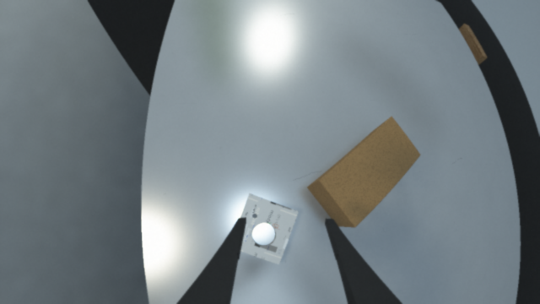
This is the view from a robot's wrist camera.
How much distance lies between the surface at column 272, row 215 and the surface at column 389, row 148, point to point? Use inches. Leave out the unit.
6.6

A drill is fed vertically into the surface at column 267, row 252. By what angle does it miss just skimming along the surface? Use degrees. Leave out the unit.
90

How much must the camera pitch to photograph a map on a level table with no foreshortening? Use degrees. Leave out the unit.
17

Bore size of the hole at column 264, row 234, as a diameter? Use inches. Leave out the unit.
1.1

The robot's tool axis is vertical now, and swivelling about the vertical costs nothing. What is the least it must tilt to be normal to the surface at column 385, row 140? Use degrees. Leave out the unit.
0

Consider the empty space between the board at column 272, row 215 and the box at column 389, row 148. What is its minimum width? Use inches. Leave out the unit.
1.2

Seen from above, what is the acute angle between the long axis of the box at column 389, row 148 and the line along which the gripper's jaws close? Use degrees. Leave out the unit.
39

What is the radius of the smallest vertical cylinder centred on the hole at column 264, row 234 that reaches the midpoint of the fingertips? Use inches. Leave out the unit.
0.8

